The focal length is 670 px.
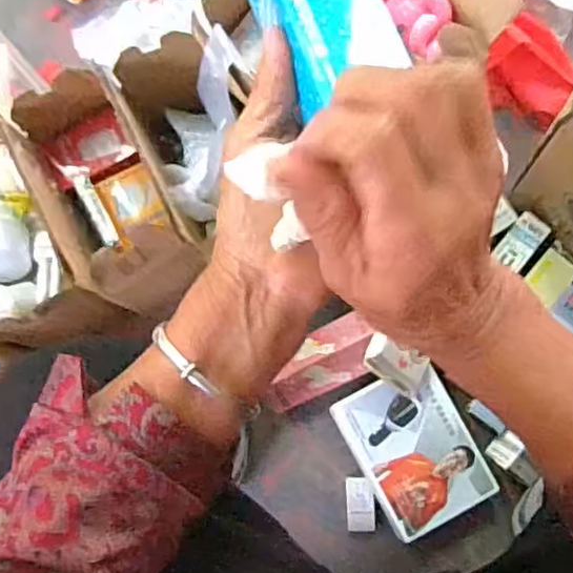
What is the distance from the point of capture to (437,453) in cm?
71.7

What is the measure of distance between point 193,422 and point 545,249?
55.9 cm

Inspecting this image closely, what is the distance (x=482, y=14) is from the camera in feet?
2.302

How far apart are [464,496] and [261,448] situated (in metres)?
0.241

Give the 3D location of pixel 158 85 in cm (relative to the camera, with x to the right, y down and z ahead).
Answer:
(-12.6, -19.6, 72.7)

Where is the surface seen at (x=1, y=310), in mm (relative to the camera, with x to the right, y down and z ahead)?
(-278, 28, 688)

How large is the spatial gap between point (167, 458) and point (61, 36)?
2.541 ft

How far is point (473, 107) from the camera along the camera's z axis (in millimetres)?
224

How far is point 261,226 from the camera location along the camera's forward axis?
0.301 metres

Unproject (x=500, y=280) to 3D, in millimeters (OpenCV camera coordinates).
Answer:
(90, -2, 280)

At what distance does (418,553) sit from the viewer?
0.741 meters

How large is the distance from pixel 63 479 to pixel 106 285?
0.406m

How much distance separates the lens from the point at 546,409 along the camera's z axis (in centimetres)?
27.5

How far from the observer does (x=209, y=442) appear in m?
0.312

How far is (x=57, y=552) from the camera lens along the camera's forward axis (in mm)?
289

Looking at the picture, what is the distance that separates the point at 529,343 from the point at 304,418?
0.526 metres

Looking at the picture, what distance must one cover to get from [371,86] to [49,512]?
22.2 centimetres

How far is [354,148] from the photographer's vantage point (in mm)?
217
